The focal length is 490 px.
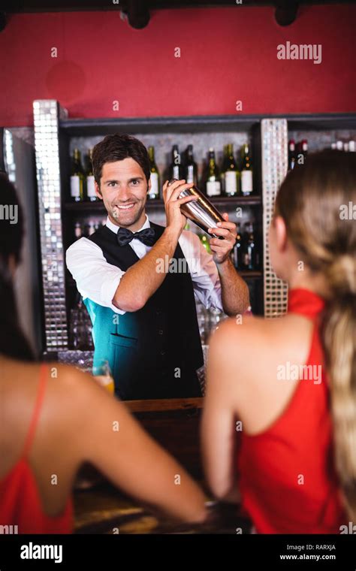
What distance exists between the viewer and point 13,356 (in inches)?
29.4

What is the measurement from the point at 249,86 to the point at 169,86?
0.58 m

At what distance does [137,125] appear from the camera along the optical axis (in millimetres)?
3135

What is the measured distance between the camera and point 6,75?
3504 millimetres

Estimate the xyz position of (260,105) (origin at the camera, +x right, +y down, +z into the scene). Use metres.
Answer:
(0.60, -1.30, 3.54)

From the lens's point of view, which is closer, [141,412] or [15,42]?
[141,412]

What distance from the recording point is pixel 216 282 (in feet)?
6.81

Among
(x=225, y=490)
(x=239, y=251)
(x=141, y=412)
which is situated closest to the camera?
(x=225, y=490)

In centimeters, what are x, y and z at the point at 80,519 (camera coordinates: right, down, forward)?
(-18, 44, 93)

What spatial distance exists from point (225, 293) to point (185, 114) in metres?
2.07

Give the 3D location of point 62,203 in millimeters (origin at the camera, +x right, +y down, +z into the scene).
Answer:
(-745, -532, 3168)

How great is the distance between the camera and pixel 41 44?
11.5ft

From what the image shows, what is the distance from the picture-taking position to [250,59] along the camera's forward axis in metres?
3.53

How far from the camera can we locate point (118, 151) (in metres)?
1.92

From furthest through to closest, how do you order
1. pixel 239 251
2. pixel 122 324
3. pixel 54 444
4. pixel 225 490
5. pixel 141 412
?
1. pixel 239 251
2. pixel 122 324
3. pixel 141 412
4. pixel 225 490
5. pixel 54 444

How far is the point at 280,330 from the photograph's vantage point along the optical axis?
2.75 feet

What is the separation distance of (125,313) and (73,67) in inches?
94.8

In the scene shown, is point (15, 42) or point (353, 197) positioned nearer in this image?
point (353, 197)

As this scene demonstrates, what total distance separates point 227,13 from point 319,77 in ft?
2.62

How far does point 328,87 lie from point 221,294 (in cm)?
236

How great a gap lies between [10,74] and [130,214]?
2207mm

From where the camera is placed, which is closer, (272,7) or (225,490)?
(225,490)

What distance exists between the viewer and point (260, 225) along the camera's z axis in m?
3.27
